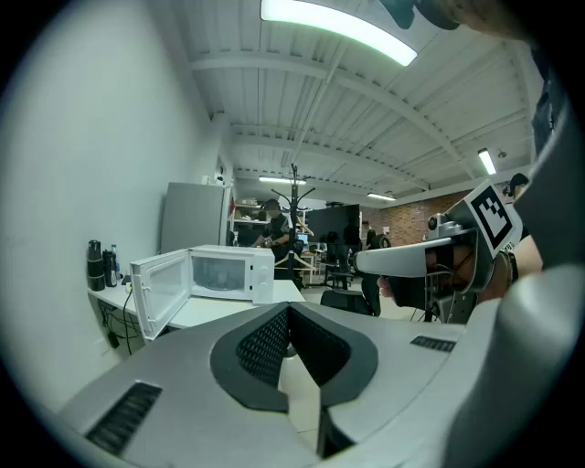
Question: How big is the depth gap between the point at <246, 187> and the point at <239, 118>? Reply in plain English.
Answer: 216 cm behind.

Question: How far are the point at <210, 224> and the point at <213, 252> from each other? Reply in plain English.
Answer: I get 51 cm.

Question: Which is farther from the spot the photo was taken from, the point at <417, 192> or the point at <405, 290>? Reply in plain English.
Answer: The point at <417, 192> lies farther out.

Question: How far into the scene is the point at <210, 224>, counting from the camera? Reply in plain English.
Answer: Somewhere near 101 cm.

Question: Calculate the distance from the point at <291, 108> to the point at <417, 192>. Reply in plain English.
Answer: That's roughly 461 cm.

